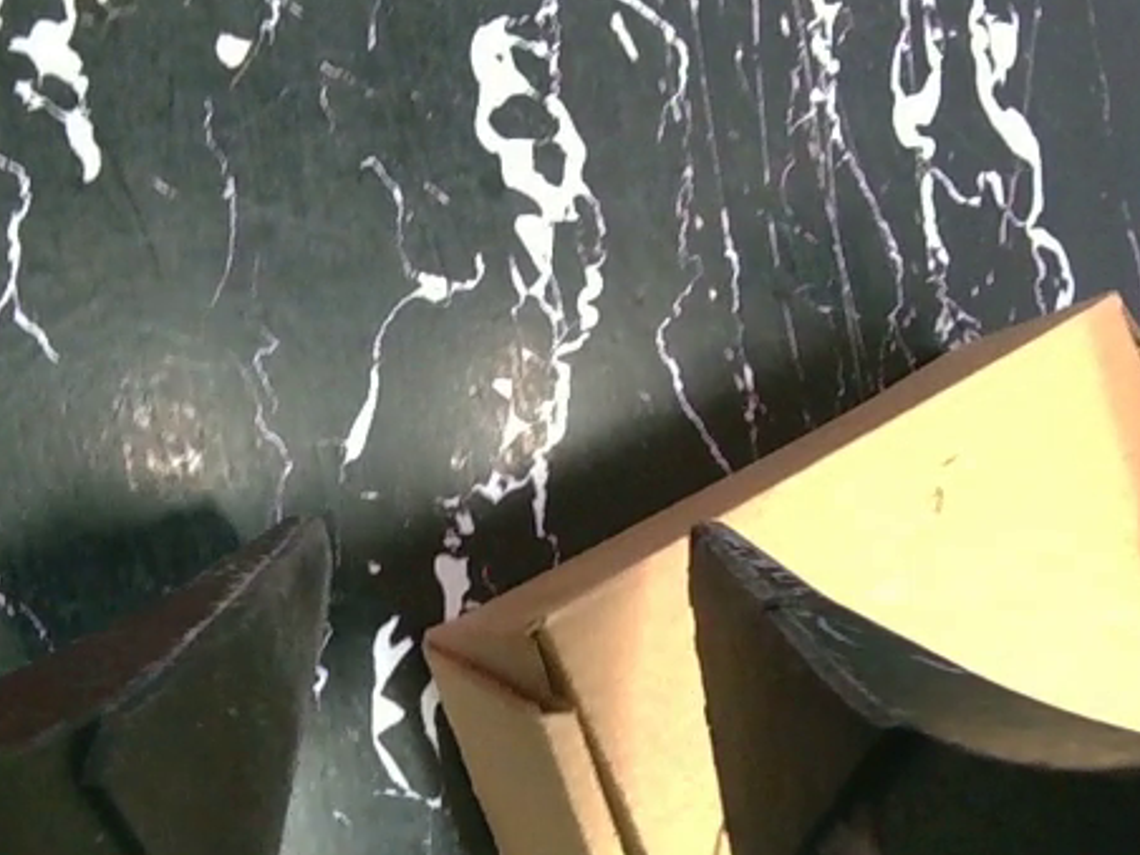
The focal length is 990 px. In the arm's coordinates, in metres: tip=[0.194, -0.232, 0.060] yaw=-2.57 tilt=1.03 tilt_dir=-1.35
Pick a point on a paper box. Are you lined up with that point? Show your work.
Paper box: pixel (1007, 510)
Where the gripper would land, going straight down: (377, 530)
Error right in the image ≈ 0.117 m
Error up in the image ≈ 0.004 m
Image right, in the arm's axes = (cos(yaw), sin(yaw)) = (cos(-2.57), sin(-2.57)) = (-0.841, -0.541)
Image up, in the arm's axes = (-sin(yaw), cos(yaw)) = (0.541, -0.841)
Move = error right * image right + error up * image up = 0.117 * (-0.841, -0.541) + 0.004 * (0.541, -0.841) = (-0.096, -0.067) m
Target = tip + move = (0.194, -0.232) + (-0.096, -0.067) = (0.098, -0.299) m
Distance to move = sqrt((-0.096)^2 + (-0.067)^2) = 0.117 m
Lined up (within 0.02 m)? 0.117 >= 0.02, so no
